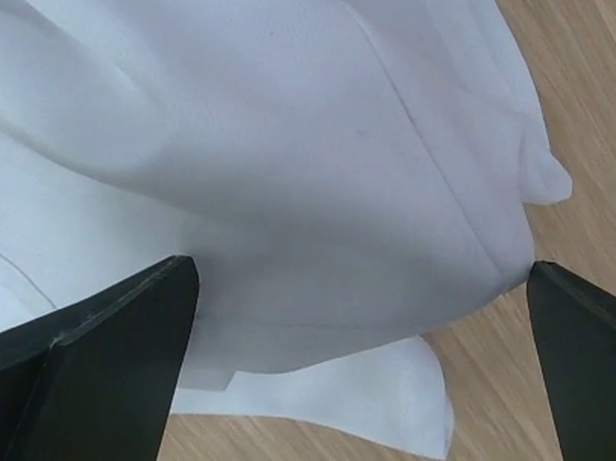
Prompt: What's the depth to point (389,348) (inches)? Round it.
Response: About 8 inches

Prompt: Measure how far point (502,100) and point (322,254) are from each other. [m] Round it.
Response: About 0.09 metres

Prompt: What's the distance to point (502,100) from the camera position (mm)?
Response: About 190 millimetres

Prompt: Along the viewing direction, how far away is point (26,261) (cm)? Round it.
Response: About 18 centimetres

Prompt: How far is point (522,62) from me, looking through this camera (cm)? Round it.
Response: About 19 centimetres

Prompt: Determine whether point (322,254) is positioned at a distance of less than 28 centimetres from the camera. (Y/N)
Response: Y

